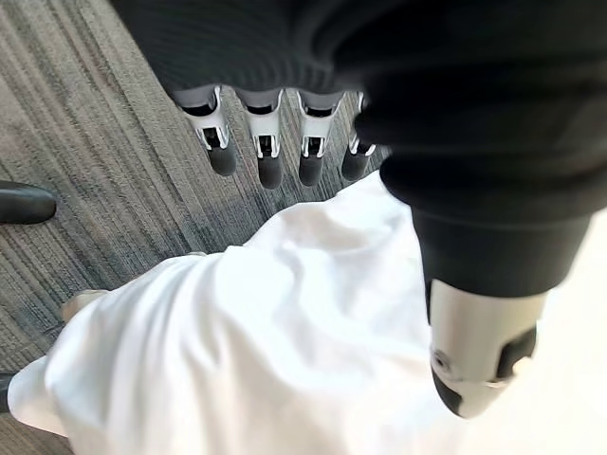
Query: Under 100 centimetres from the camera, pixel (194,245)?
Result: Yes.
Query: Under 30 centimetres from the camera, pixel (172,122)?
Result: No.
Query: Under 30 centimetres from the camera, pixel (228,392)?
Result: Yes.
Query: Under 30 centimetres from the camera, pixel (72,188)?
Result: No.
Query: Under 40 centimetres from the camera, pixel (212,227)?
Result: No.
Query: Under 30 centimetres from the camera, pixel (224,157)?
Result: Yes.
